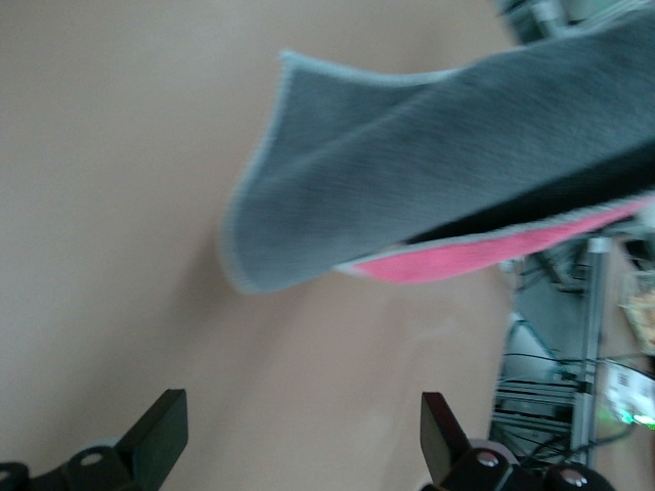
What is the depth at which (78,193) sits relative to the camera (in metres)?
0.419

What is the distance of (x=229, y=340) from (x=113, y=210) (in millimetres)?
206

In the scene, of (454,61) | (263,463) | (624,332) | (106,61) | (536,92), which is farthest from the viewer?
(624,332)

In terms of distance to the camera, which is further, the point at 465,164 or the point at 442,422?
the point at 465,164

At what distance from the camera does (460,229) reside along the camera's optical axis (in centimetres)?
20.0

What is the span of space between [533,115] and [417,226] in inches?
2.75

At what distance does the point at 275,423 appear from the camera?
523 millimetres

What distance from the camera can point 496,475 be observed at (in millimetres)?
97

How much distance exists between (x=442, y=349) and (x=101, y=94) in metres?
0.698

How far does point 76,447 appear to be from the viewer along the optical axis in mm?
382

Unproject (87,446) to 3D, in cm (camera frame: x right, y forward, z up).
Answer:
(-23.9, 38.7, -19.4)

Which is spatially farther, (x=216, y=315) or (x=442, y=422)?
(x=216, y=315)

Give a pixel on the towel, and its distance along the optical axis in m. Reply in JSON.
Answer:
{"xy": [410, 183], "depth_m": 0.185}

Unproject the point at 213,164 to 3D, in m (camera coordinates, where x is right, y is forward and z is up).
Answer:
(-0.156, 0.528, 0.114)

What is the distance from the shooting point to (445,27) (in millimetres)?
1025

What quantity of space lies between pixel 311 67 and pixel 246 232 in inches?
4.63

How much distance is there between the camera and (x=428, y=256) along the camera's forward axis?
211 millimetres

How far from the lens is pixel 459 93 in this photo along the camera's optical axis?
0.180 metres
